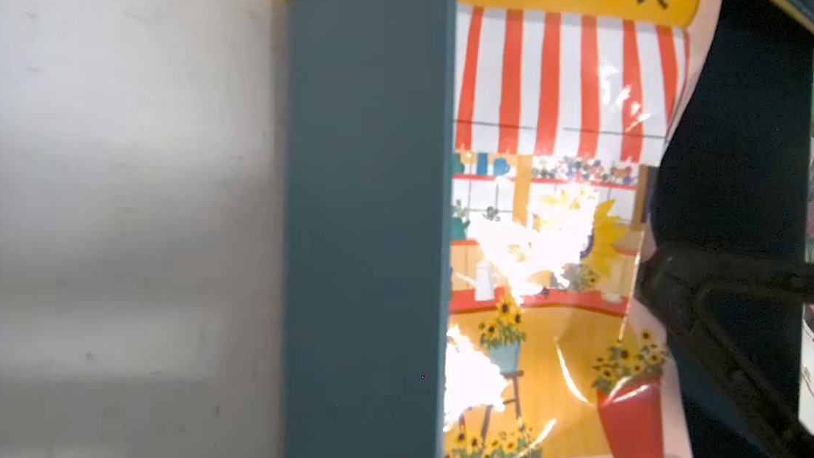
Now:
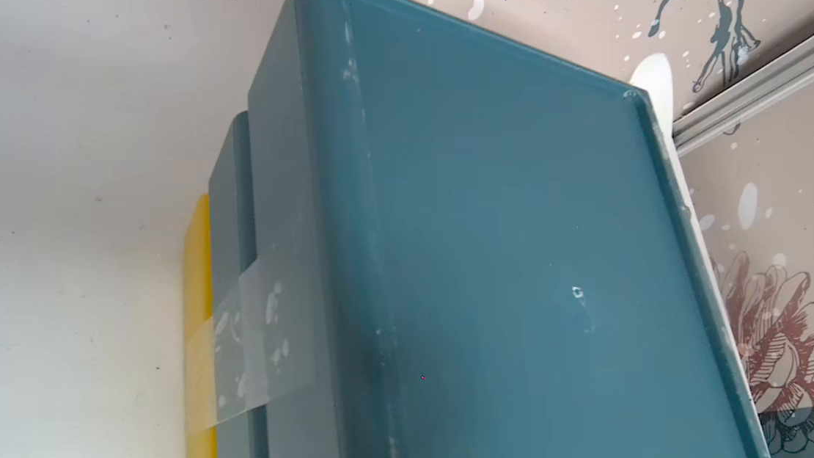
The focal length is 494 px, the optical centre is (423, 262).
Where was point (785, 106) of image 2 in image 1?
out of view
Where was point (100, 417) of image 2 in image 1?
out of view
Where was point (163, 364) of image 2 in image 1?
out of view
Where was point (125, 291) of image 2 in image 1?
out of view
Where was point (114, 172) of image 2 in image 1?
out of view
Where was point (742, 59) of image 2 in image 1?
out of view
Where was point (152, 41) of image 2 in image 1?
out of view
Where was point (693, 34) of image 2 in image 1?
out of view
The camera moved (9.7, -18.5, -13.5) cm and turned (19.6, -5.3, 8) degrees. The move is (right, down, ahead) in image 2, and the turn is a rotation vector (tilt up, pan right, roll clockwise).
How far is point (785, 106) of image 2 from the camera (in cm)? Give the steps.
Match in image 1: out of view, so can't triangulate
Depth ≈ 71.7 cm
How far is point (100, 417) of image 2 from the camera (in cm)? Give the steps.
Match in image 1: out of view, so can't triangulate
Depth ≈ 27.1 cm
